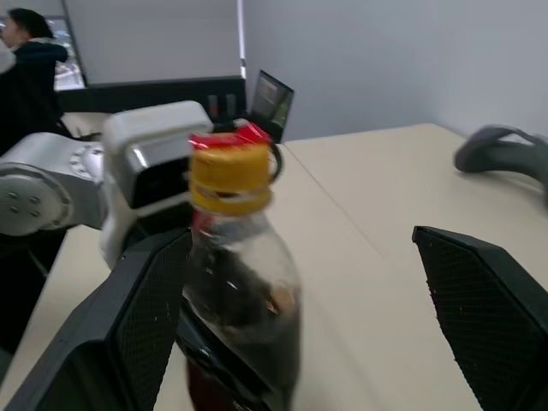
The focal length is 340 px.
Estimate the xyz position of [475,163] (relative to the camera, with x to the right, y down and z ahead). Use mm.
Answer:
(346, -70, 553)

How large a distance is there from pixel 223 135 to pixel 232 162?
15 millimetres

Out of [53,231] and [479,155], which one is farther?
[479,155]

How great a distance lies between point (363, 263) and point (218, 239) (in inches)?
12.14

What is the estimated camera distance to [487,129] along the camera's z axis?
0.509 meters

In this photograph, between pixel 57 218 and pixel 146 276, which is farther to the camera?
pixel 57 218

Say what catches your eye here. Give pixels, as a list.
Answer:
- bottle (244,291)
- person (25,43)

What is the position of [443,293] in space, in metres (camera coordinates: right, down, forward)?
(0.046, 0.023, 0.087)

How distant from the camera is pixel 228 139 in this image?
0.111 m

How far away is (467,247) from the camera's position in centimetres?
7.8

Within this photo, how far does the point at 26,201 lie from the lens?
0.225 meters

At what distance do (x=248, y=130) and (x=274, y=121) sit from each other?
822mm

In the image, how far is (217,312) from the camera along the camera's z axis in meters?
0.127

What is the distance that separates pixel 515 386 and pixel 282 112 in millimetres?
853

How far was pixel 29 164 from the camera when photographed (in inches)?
8.53

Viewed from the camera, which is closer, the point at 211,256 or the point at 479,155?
the point at 211,256

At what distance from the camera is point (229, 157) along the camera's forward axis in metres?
0.102

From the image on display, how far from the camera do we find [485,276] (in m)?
0.071
